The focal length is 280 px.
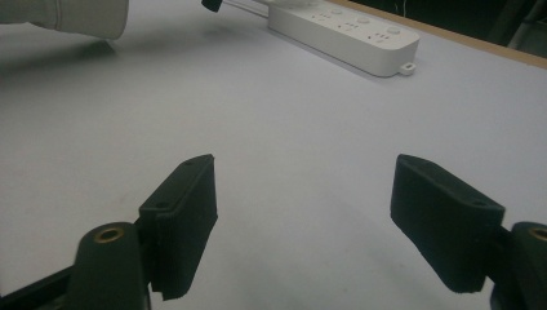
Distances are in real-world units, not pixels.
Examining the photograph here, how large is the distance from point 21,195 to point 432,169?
22.9 cm

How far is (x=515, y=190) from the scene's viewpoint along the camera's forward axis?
18.5 cm

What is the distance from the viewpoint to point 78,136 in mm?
219

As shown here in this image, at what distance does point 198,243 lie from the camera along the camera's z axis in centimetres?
8.0

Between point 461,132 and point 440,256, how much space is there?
0.19 meters

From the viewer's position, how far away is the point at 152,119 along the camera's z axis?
0.776ft

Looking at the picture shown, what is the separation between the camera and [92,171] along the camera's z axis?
19.3cm

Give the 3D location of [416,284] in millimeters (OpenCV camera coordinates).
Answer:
(72, 65, 139)

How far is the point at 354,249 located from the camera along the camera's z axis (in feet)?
0.50

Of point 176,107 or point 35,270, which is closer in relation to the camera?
point 35,270

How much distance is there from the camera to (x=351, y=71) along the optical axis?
1.000 ft

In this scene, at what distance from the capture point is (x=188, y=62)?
314mm

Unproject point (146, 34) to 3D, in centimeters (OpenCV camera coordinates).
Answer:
(-16.9, -16.3, 37.3)

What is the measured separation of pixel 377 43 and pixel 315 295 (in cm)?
25.1

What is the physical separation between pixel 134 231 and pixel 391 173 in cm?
17.4

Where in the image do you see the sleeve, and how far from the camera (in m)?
(79,17), 0.280 m

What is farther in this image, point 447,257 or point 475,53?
point 475,53

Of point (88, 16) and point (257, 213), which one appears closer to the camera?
point (257, 213)
